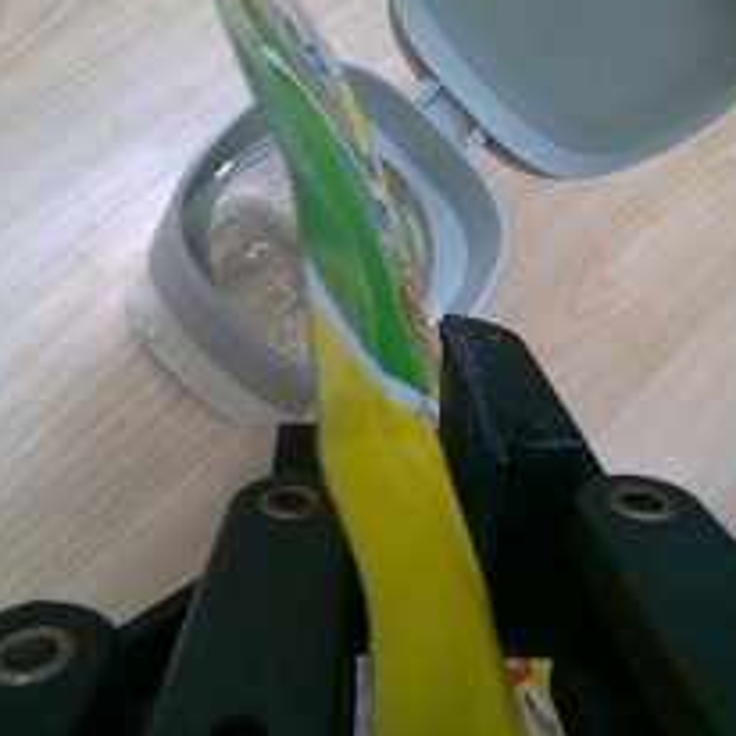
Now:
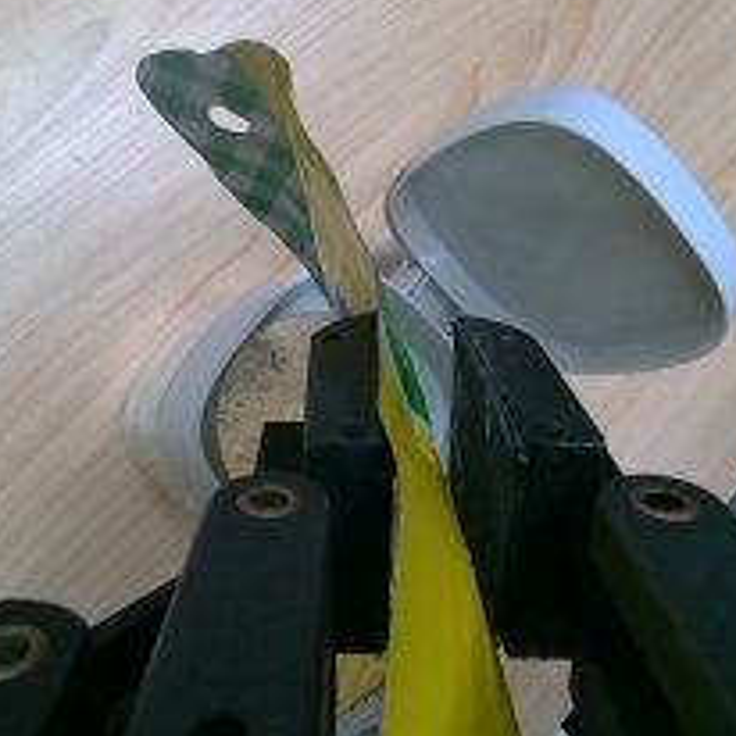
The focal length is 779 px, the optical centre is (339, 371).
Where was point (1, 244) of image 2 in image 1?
[9, 137]
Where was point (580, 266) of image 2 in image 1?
[602, 25]
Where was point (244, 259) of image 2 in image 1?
hidden
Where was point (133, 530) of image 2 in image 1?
[146, 436]
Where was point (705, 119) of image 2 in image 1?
out of view
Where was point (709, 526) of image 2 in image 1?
on the gripper
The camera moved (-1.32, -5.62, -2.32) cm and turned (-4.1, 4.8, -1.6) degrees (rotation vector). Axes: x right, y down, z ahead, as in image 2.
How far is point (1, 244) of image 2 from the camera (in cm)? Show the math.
Same point in image 1: (9, 137)
Lens distortion: small
Without the rotation = (9, 137) rotated by (4.1, -4.8, 1.6) degrees = (-73, 53)
Shift in y = 53 − 244 = -191 px
Pixels from centre = 53 − 371 = -318 px
Depth = (focal length × move down − pixels from centre × move ahead) ÷ shift = (779 × (-5.62) − (-318) × (-2.32)) ÷ (-191) = (-4377.98 − 737.76) ÷ (-191) = -5115.74 ÷ (-191) = 26.8 cm
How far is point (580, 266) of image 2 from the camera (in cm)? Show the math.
Same point in image 1: (602, 25)
Lens distortion: small
Without the rotation = (602, 25) rotated by (4.1, -4.8, 1.6) degrees = (549, -27)
Shift in y = -27 − 266 = -293 px
Pixels from centre = -27 − 371 = -398 px
Depth = (focal length × move down − pixels from centre × move ahead) ÷ shift = (779 × (-5.62) − (-398) × (-2.32)) ÷ (-293) = (-4377.98 − 923.36) ÷ (-293) = -5301.34 ÷ (-293) = 18.1 cm
